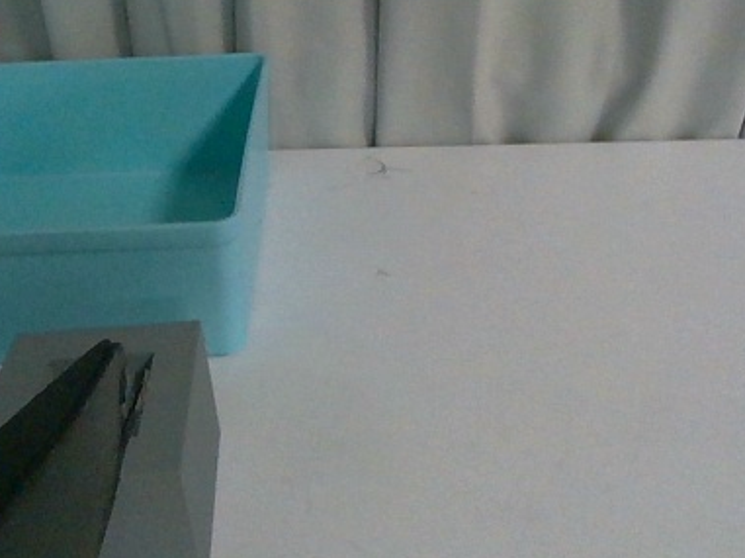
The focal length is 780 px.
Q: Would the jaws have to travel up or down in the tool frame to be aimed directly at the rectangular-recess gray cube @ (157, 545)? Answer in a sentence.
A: In the gripper's frame, pointing straight at the rectangular-recess gray cube @ (157, 545) requires the gripper to move down.
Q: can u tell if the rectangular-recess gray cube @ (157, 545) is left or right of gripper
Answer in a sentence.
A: With the gripper as reference, the rectangular-recess gray cube @ (157, 545) sits to the left.
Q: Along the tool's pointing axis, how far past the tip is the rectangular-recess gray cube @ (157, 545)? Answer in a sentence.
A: Only counting the approach direction, the rectangular-recess gray cube @ (157, 545) is forward of the fingertip plane by 0.128 metres.
